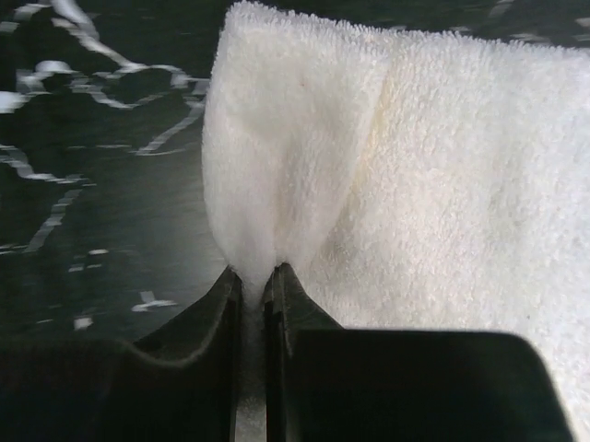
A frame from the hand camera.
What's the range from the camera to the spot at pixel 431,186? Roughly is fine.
0.14 m
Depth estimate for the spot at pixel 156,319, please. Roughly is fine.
0.17 m
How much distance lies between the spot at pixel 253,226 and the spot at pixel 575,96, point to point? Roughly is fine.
0.12 m
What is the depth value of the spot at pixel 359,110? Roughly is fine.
0.14 m
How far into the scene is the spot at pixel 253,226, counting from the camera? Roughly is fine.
0.14 m
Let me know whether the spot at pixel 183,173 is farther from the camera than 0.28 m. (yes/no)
no
